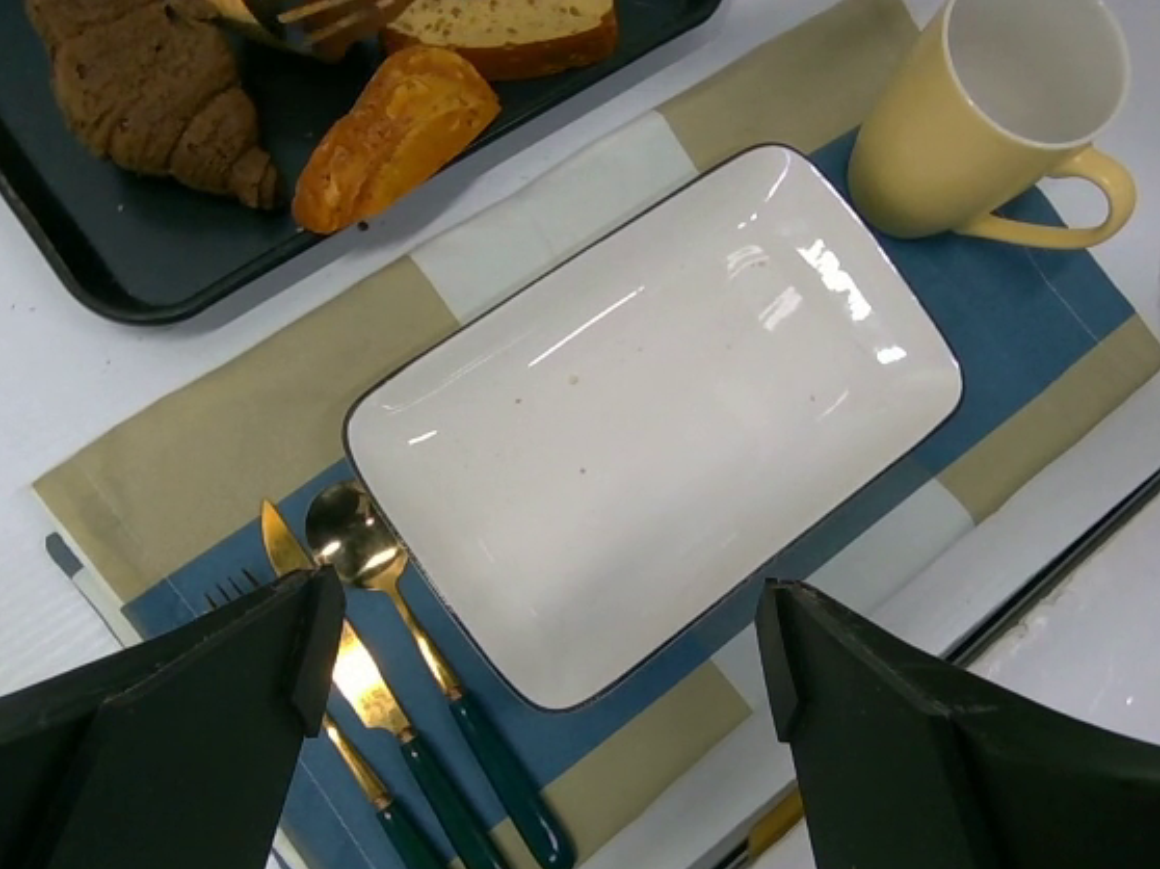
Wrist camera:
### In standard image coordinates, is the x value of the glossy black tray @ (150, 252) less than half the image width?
yes

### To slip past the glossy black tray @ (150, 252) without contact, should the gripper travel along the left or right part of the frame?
right

